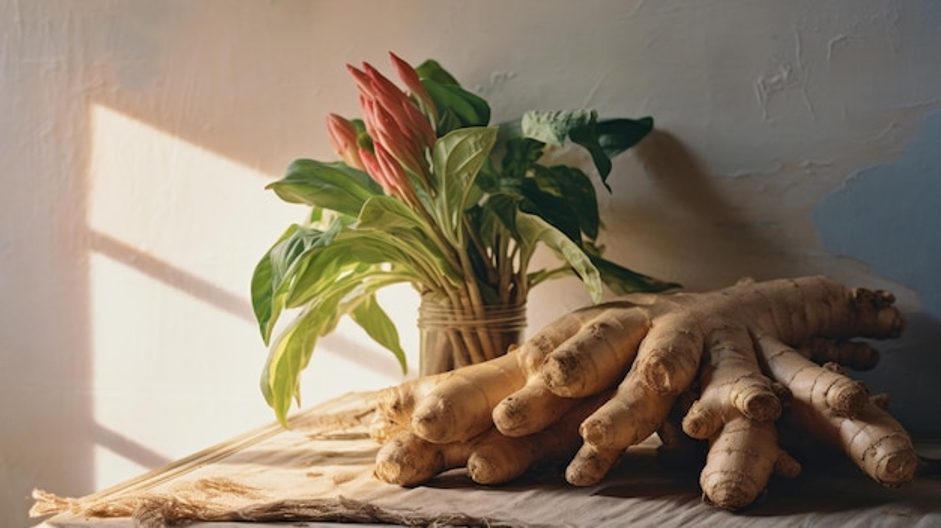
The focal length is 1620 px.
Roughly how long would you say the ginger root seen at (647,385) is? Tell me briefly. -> The physical length of the ginger root seen at (647,385) comes to roughly 11.0 inches.
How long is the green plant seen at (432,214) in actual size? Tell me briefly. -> Taking its longest dimension, the green plant seen at (432,214) measures about 10.5 inches.
